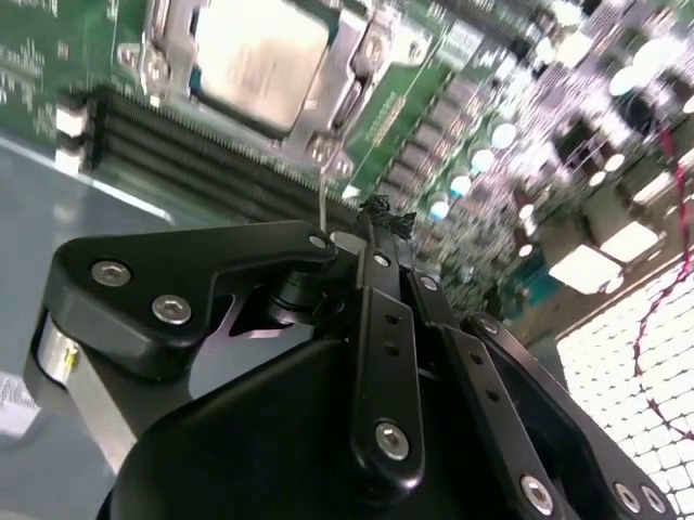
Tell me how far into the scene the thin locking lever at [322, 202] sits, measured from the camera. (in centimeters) Close to 20.0 centimeters.
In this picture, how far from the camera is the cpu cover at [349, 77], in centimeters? 15.5 centimeters from the camera.
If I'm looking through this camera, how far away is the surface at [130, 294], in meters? Its depth is about 0.070 meters.
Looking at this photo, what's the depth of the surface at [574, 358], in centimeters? Looks like 17.8 centimeters.
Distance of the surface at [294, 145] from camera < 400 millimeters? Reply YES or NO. YES.
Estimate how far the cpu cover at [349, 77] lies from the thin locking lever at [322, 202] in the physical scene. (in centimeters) roughly 6.1 centimeters
